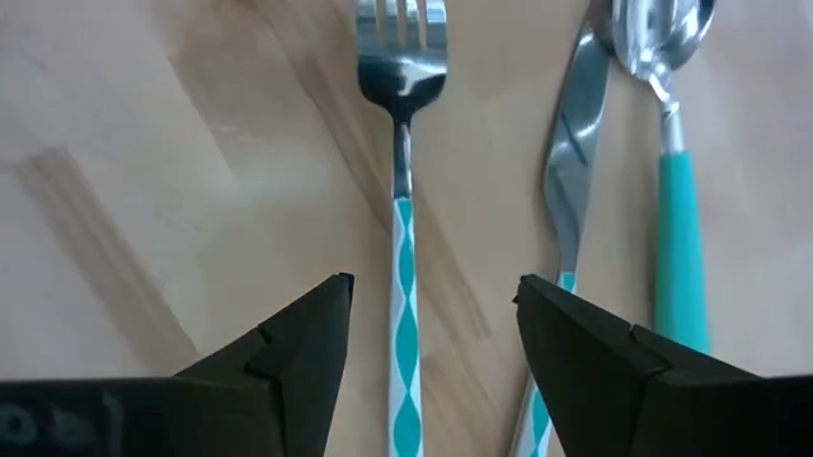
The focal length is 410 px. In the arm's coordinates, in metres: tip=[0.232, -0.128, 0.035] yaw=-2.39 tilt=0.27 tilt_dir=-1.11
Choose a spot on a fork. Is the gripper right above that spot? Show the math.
Fork: pixel (404, 152)
Spot straight below the gripper: (421, 259)
Gap right in the picture ~ -0.007 m
Gap up in the picture ~ 0.039 m
Picture right, in the arm's axes = (cos(yaw), sin(yaw)) = (cos(-2.39), sin(-2.39)) = (-0.731, -0.683)
Picture up, in the arm's axes = (-sin(yaw), cos(yaw)) = (0.683, -0.731)
Move = gap right * picture right + gap up * picture up = -0.007 * (-0.731, -0.683) + 0.039 * (0.683, -0.731) = (0.032, -0.024) m
New position = tip + move = (0.232, -0.128) + (0.032, -0.024) = (0.264, -0.152) m
Distance to move = sqrt(0.032**2 + (-0.024)**2) = 0.040 m
Lined up (within 0.02 m)? 0.040 >= 0.02, so no
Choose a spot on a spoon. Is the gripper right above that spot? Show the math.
Spoon: pixel (667, 140)
Spot straight below the gripper: (421, 259)
Gap right in the picture ~ 0.098 m
Gap up in the picture ~ 0.046 m
Picture right, in the arm's axes = (cos(yaw), sin(yaw)) = (cos(-2.39), sin(-2.39)) = (-0.731, -0.683)
Picture up, in the arm's axes = (-sin(yaw), cos(yaw)) = (0.683, -0.731)
Move = gap right * picture right + gap up * picture up = 0.098 * (-0.731, -0.683) + 0.046 * (0.683, -0.731) = (-0.040, -0.101) m
New position = tip + move = (0.232, -0.128) + (-0.040, -0.101) = (0.192, -0.229) m
Distance to move = sqrt((-0.040)**2 + (-0.101)**2) = 0.109 m
Lined up (within 0.02 m)? 0.109 >= 0.02, so no
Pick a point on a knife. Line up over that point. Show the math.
Knife: pixel (568, 191)
Spot straight below the gripper: (421, 259)
Gap right in the picture ~ 0.059 m
Gap up in the picture ~ 0.026 m
Picture right, in the arm's axes = (cos(yaw), sin(yaw)) = (cos(-2.39), sin(-2.39)) = (-0.731, -0.683)
Picture up, in the arm's axes = (-sin(yaw), cos(yaw)) = (0.683, -0.731)
Move = gap right * picture right + gap up * picture up = 0.059 * (-0.731, -0.683) + 0.026 * (0.683, -0.731) = (-0.025, -0.059) m
New position = tip + move = (0.232, -0.128) + (-0.025, -0.059) = (0.207, -0.187) m
Distance to move = sqrt((-0.025)**2 + (-0.059)**2) = 0.064 m
Lined up already (within 0.02 m)? 0.064 >= 0.02, so no
